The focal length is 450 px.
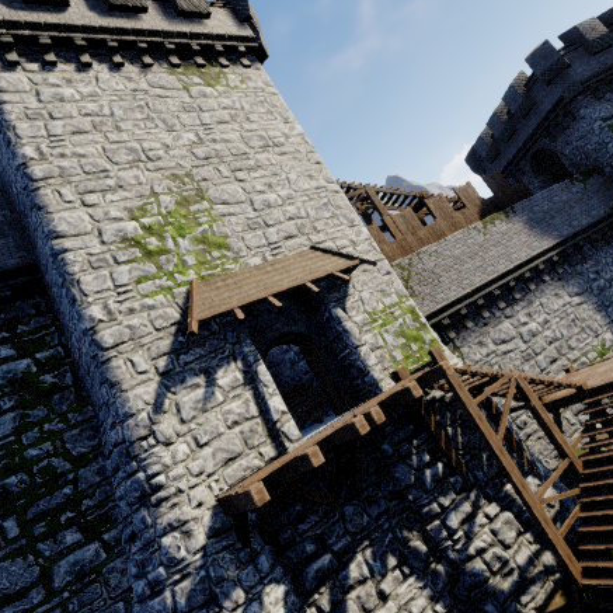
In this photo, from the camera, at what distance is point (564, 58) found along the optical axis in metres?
21.5

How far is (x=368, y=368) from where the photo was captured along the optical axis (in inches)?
520

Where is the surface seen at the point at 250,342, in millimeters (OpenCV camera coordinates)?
(-1467, 896, 11975)

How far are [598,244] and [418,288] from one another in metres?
10.7

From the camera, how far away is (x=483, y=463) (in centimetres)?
1330

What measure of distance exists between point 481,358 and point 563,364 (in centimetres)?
384

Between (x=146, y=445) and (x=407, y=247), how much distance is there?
1372cm

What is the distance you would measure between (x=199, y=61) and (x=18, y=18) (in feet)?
18.4

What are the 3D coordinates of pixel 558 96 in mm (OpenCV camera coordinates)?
(13320, -11147, 22467)

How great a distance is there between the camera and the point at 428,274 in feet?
61.3

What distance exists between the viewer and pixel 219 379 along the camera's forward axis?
11331 millimetres

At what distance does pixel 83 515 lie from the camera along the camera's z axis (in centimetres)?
1161

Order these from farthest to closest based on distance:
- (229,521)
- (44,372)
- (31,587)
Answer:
(44,372) → (31,587) → (229,521)

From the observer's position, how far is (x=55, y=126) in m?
12.3

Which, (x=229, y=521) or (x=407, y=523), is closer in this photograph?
(x=229, y=521)

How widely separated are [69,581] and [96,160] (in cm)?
1048

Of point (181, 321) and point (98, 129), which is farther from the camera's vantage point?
point (98, 129)

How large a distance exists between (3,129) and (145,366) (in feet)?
25.2

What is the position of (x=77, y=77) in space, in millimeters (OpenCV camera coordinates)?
(-7071, -7116, 13394)

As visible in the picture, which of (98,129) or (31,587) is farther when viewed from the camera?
(98,129)

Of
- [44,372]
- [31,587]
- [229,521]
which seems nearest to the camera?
[229,521]

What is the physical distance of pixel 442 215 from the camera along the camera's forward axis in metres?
20.7

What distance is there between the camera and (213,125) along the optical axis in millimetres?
14983
